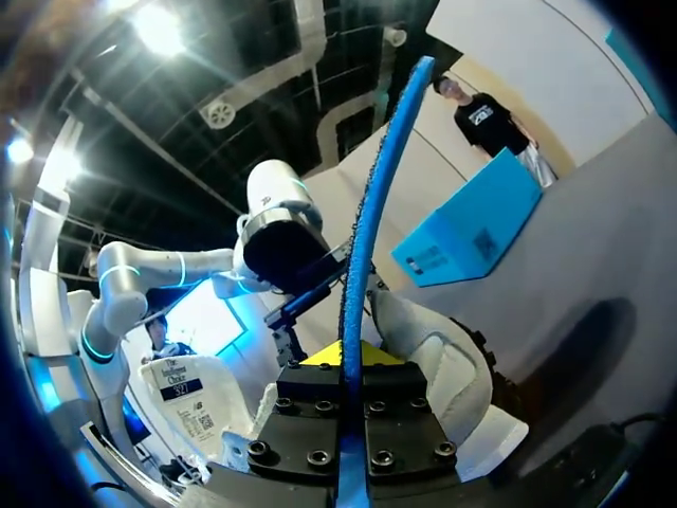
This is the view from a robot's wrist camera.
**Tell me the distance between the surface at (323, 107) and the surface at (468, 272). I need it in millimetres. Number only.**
4738

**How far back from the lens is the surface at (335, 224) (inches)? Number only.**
70.5

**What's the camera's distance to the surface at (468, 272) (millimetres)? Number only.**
370

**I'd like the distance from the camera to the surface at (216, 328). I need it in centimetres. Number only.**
172.5

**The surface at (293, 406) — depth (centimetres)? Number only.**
6.3

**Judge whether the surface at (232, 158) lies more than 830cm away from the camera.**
nope

